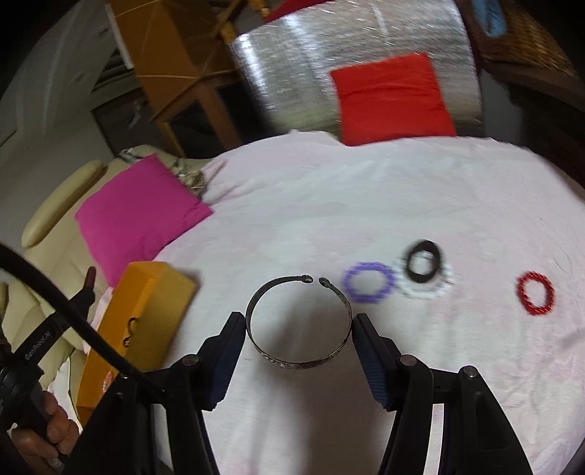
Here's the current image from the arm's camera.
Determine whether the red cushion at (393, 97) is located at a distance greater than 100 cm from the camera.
no

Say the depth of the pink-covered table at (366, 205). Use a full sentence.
The camera sees the pink-covered table at (366, 205) at a depth of 33 cm.

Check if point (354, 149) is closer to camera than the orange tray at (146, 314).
no

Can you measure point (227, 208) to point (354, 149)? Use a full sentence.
Measured in 3D, the distance from point (227, 208) to point (354, 149) is 38 cm.

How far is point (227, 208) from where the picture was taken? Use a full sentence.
In this image, the depth of point (227, 208) is roughly 57 cm.

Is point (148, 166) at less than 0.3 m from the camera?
no

